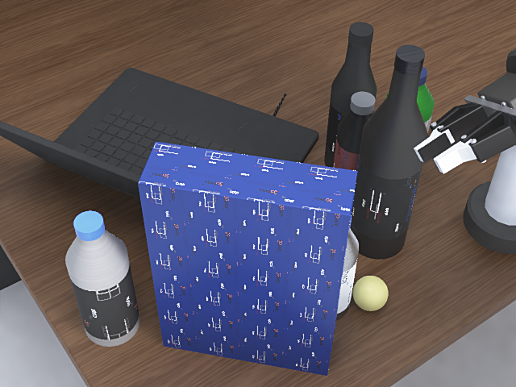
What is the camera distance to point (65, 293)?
0.963 metres

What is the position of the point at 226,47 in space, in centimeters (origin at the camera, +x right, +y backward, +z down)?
(-5.2, -130.8, -24.7)

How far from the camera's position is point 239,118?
1169mm

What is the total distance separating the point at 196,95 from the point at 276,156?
7.11 inches

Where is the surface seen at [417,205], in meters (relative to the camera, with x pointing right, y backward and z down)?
(0.220, -1.067, 0.016)

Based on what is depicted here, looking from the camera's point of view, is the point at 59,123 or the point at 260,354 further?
the point at 59,123

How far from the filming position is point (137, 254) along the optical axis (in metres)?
1.006

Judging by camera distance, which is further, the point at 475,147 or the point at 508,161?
the point at 508,161

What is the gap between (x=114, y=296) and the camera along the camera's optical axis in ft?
2.775

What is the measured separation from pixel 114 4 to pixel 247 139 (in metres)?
0.437

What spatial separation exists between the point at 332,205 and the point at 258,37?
70.0 cm

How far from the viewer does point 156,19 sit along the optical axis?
1360 millimetres

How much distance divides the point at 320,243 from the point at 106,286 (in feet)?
0.829

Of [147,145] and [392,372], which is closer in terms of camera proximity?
[392,372]

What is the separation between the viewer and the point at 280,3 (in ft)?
4.581

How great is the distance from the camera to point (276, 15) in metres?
1.371

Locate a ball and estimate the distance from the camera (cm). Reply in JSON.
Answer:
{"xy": [370, 293], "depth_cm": 92.0}

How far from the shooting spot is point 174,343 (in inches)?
35.51
